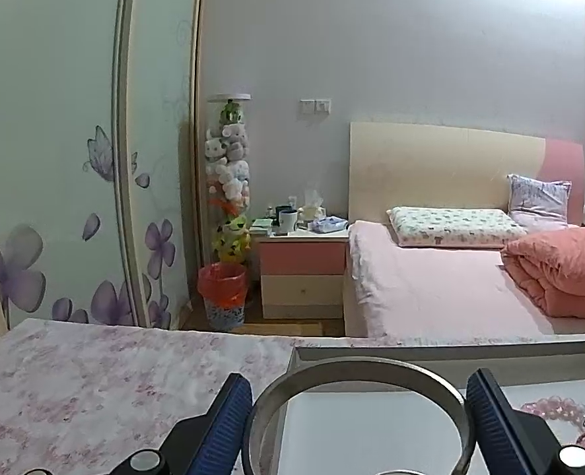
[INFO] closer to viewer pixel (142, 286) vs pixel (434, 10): pixel (142, 286)
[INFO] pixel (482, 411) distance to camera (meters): 0.09
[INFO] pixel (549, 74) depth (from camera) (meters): 2.04
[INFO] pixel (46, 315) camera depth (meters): 1.04
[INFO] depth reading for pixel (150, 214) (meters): 1.77
